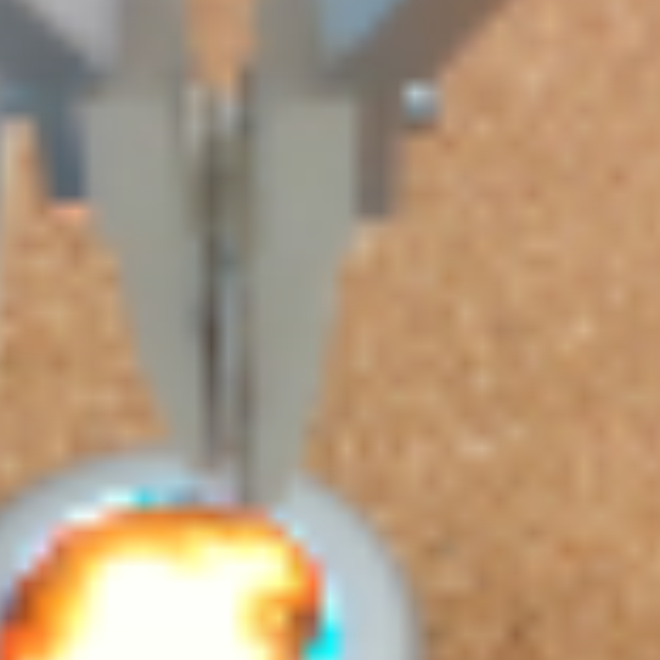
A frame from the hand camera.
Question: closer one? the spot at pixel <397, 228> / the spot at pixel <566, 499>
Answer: the spot at pixel <566, 499>

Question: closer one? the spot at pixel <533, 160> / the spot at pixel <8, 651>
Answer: the spot at pixel <8, 651>

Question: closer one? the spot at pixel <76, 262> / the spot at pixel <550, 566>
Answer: the spot at pixel <550, 566>

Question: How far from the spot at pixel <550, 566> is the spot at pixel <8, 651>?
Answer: about 0.096 metres

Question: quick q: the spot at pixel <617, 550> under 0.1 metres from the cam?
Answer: nope

